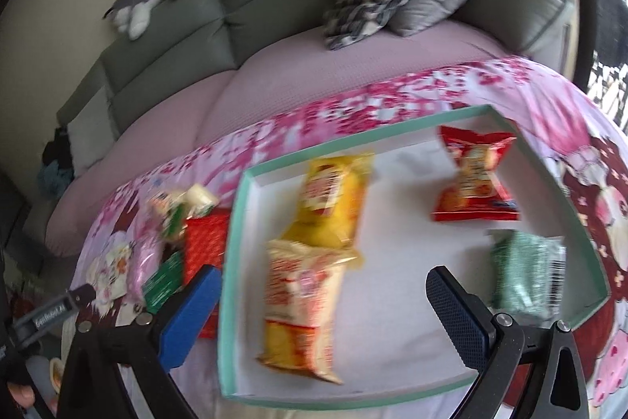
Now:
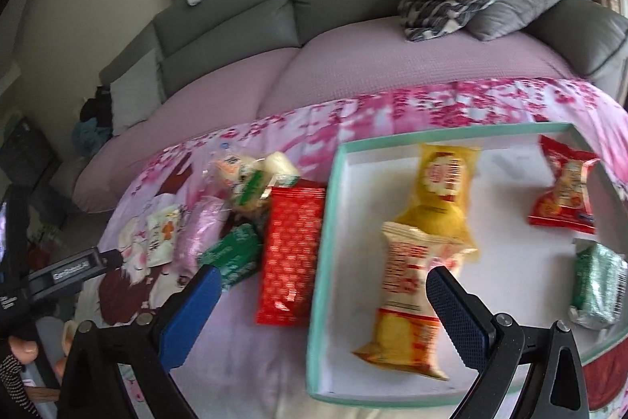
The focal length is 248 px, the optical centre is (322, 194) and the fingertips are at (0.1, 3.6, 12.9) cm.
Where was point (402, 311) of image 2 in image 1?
[281, 321]
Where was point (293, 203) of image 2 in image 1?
[204, 231]
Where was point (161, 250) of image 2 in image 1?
[118, 283]
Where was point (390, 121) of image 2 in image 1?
[299, 137]
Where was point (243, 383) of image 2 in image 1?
[188, 391]
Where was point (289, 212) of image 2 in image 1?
[201, 239]
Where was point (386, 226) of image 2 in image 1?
[270, 244]
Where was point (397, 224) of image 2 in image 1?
[278, 242]
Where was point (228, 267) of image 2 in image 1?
[163, 292]
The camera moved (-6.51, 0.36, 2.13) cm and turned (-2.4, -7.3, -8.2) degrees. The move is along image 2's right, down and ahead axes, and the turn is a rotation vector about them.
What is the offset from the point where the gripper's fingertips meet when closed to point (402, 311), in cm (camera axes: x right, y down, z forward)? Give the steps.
Same point in image 1: (281, 321)
Lens distortion: too large to triangulate
Depth by eye ≈ 12.6 cm
Right of the camera ≈ 4.6 cm
Down from the camera ≈ 6.8 cm
Offset = (right, down, depth) − fingertips = (4.6, 6.8, 12.6) − (0.1, 3.6, 12.9) = (4.5, 3.2, -0.3) cm
Between the fingers? no
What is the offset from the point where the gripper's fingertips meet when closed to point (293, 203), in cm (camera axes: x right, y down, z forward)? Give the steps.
Same point in image 1: (204, 231)
Lens distortion: too large to triangulate
Depth by eye ≈ 21.3 cm
Right of the camera = (x − centre x) × depth ÷ focal length = (293 − 322) × 21.3 ÷ 248 = -2.5 cm
Down from the camera = (y − centre y) × depth ÷ focal length = (203 − 194) × 21.3 ÷ 248 = 0.8 cm
Offset = (right, down, depth) − fingertips = (-2.5, 0.8, 21.3) − (0.1, 3.6, 12.9) = (-2.6, -2.8, 8.4) cm
Between the fingers? no
